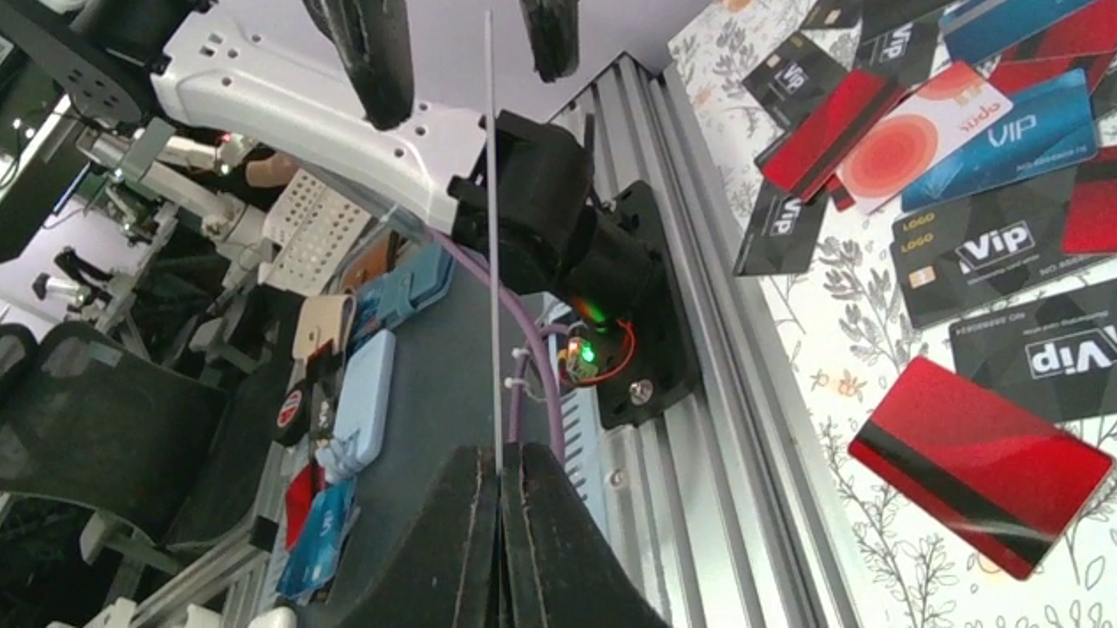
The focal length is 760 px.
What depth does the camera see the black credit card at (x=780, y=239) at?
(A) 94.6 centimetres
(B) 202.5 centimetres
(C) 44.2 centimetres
(C) 44.2 centimetres

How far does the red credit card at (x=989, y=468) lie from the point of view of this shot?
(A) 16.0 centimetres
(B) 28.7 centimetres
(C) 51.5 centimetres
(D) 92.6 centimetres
(B) 28.7 centimetres

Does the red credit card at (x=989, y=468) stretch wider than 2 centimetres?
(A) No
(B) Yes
(B) Yes

